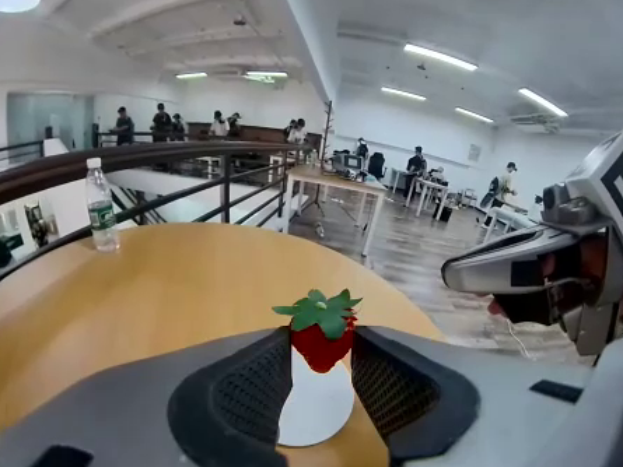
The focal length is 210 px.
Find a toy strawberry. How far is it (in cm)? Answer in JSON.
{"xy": [324, 326], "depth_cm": 10.5}
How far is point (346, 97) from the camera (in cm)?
518.2
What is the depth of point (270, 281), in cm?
45.3
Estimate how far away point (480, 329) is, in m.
1.367
